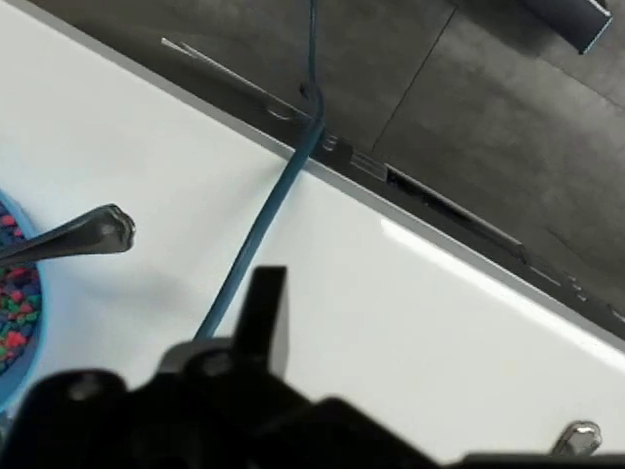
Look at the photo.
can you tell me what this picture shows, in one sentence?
a black gripper is over a white table with a cable across it, a blue bowl of colourful bits with a metal handle sticking out at the left, and a grey floor beyond the edge.
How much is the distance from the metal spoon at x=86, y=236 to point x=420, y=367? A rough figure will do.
approx. 0.22 meters
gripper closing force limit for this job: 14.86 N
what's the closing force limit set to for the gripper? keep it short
14.86 N
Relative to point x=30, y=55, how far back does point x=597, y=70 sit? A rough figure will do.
approx. 0.83 meters
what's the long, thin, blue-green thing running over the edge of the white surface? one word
cable
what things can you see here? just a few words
bowl of colourful bits, metal handles, cable, white table, black gripper
